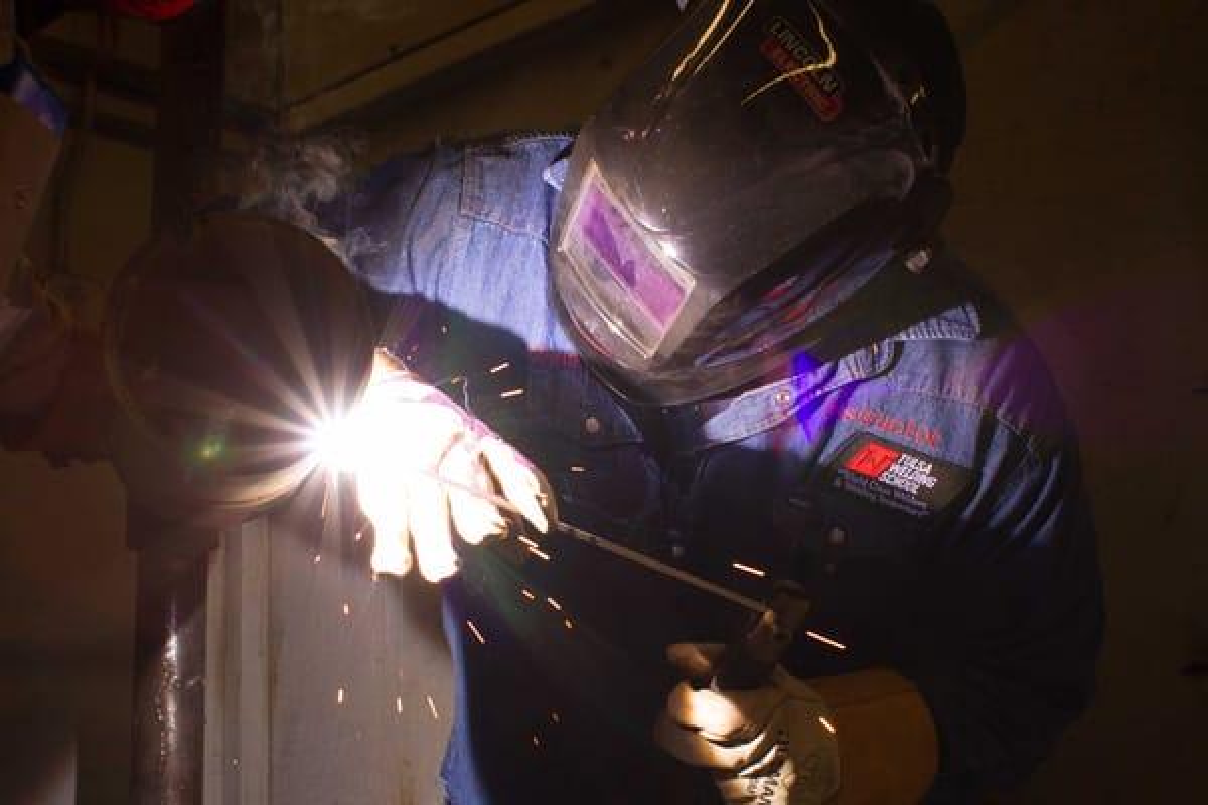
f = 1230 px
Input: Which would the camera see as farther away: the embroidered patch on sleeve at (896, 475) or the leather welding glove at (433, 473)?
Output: the embroidered patch on sleeve
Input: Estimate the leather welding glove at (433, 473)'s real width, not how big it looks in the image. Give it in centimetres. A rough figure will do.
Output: about 12 centimetres
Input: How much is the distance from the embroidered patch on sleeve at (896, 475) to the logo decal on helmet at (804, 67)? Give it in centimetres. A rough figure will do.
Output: about 31 centimetres
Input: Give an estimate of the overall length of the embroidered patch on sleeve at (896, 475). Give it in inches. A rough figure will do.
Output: about 4 inches
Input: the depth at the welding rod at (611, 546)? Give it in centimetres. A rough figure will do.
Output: about 80 centimetres
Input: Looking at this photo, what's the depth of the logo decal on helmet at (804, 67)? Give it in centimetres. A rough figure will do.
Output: about 73 centimetres
